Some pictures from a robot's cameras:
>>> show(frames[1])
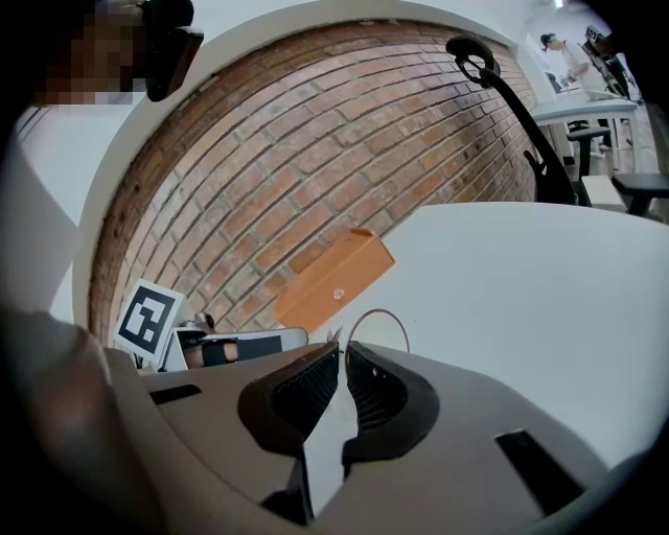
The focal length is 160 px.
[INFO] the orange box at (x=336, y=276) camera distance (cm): 27.5
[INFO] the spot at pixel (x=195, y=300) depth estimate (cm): 36.5
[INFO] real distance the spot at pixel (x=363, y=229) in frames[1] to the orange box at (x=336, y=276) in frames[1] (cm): 11.1
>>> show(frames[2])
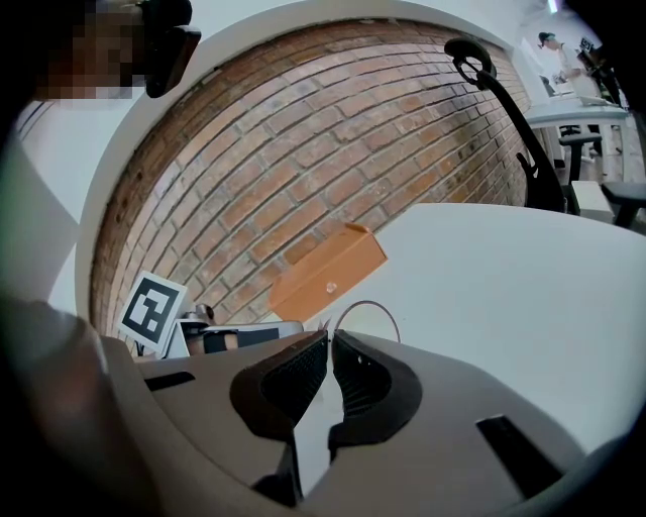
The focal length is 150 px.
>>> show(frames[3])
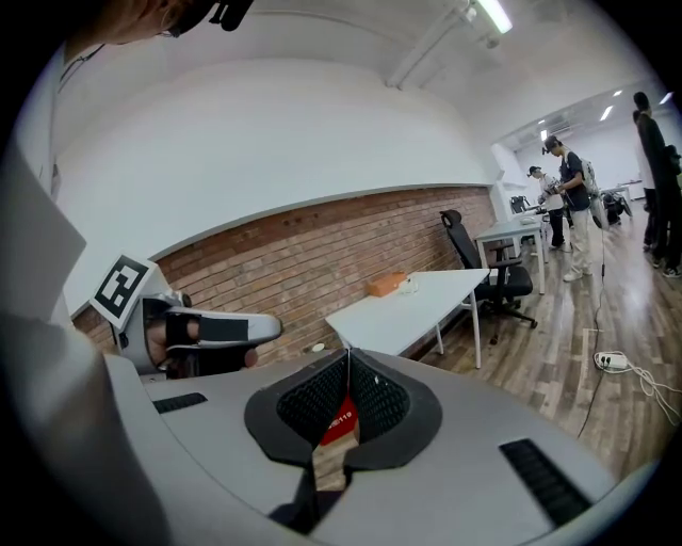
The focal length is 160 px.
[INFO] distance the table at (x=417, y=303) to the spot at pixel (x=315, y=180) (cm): 85.7
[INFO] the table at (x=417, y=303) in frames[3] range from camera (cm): 71.0
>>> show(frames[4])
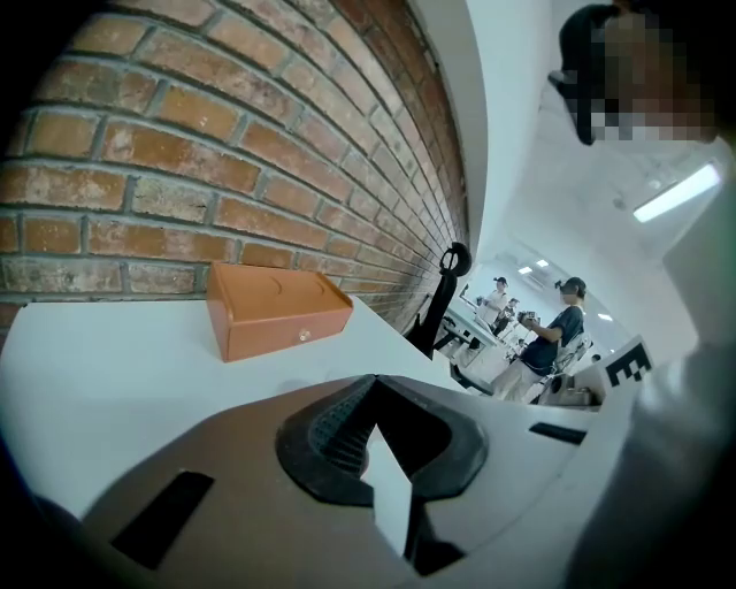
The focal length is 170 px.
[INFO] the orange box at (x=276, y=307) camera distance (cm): 23.7
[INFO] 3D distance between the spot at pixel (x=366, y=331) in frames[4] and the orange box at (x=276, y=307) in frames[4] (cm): 25.9
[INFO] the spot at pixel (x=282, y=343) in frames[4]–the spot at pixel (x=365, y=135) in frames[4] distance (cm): 42.2
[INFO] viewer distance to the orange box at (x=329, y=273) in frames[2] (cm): 27.6
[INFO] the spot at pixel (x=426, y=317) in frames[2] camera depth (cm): 15.1
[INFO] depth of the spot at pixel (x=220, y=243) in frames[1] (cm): 34.6
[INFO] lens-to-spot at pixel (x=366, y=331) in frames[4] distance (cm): 44.7
